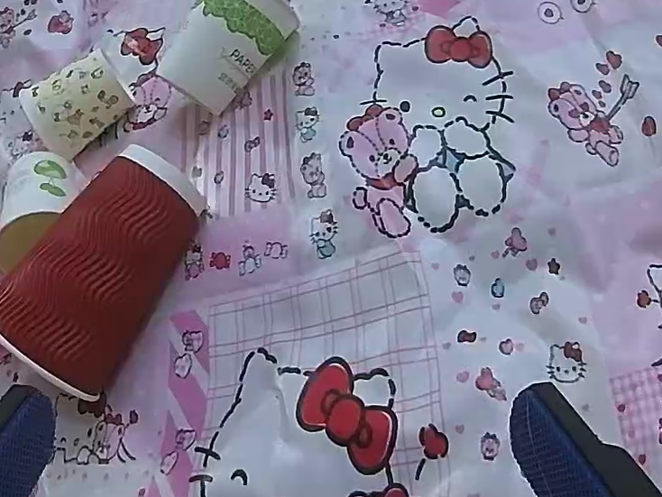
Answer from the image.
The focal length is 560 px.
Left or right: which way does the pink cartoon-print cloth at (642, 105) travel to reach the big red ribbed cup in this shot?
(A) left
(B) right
A

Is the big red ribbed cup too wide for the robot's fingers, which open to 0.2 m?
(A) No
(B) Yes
A

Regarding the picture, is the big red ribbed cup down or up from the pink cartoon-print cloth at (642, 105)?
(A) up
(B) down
B

